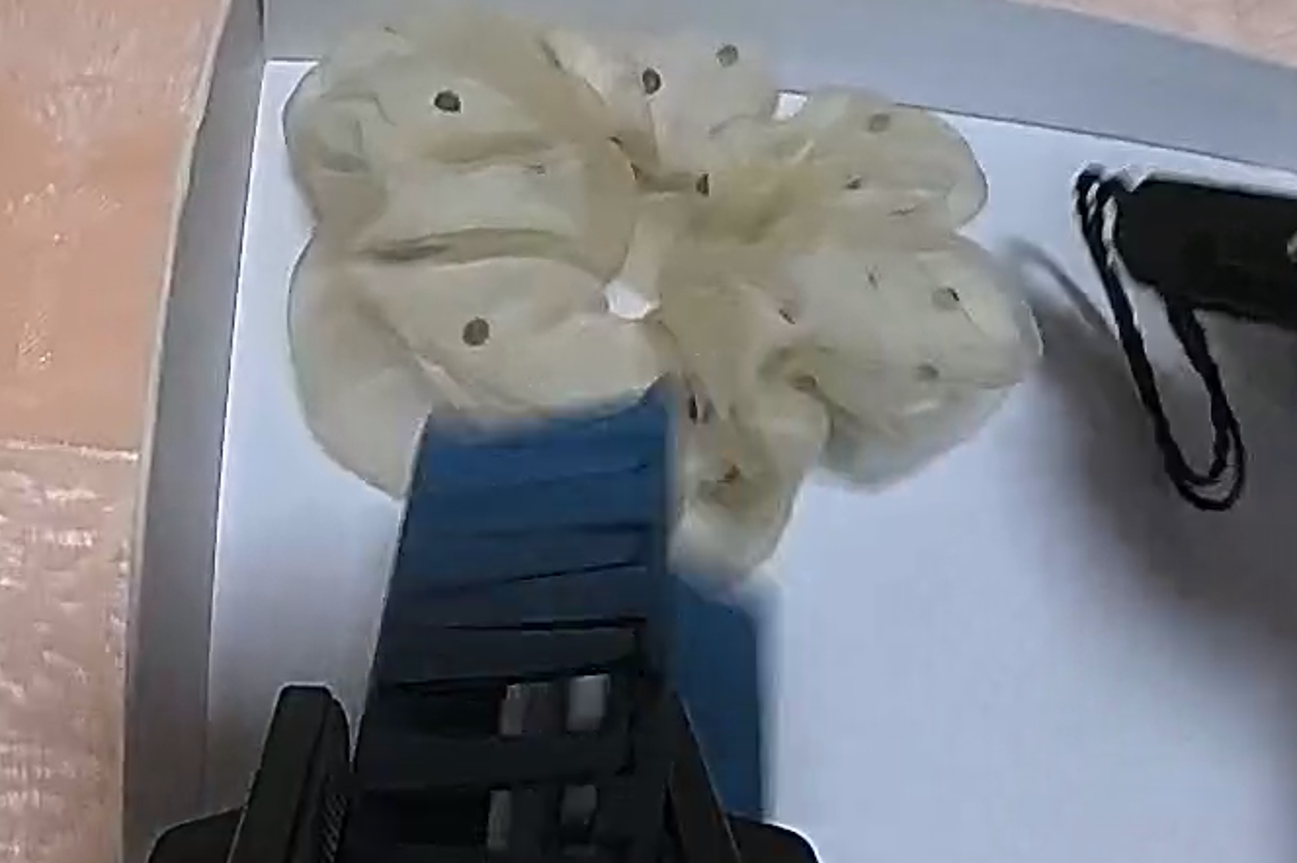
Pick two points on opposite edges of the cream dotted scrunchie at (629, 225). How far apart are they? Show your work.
True size ≈ 12.2 cm
Opposite edges: (299, 198), (1011, 392)
Size in the image = √((1011 - 299)² + (392 - 198)²) = 738 px
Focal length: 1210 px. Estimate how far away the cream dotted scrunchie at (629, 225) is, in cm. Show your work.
Depth = focal length · true size / size in the image = 1210 · 12.2 / 738 = 20.0 cm
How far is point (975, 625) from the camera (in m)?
0.189
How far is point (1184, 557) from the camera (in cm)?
20.0
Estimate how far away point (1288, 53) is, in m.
0.296
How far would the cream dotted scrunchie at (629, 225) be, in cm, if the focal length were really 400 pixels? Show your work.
Depth = focal length · true size / size in the image = 400 · 12.2 / 738 = 6.6 cm
